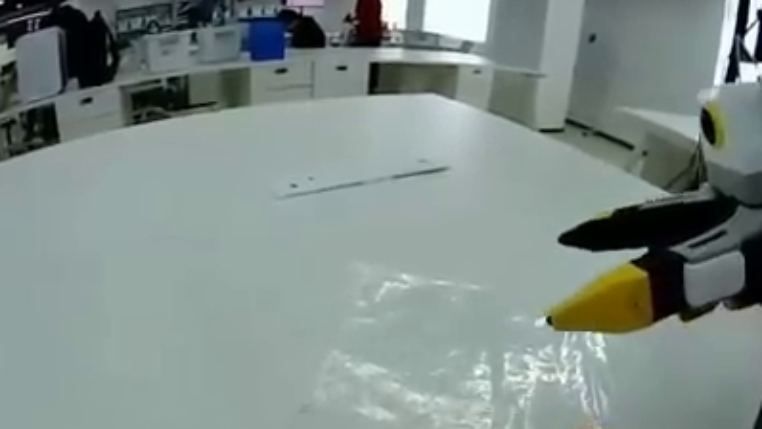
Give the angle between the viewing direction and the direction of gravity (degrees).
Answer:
63°
